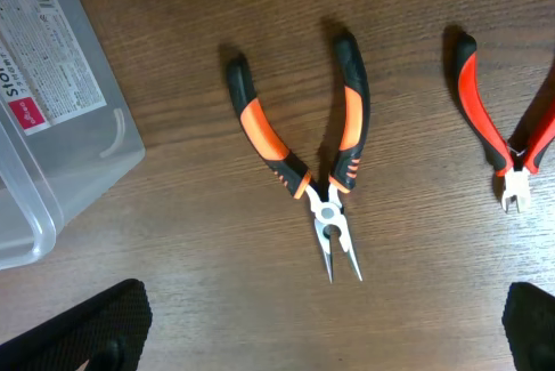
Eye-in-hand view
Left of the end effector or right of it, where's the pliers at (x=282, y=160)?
left

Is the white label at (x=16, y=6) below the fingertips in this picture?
no

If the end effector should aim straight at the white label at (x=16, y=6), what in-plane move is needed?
left by 14.5 centimeters, then up by 6.7 centimeters

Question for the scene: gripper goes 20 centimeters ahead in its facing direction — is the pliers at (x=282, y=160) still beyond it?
no

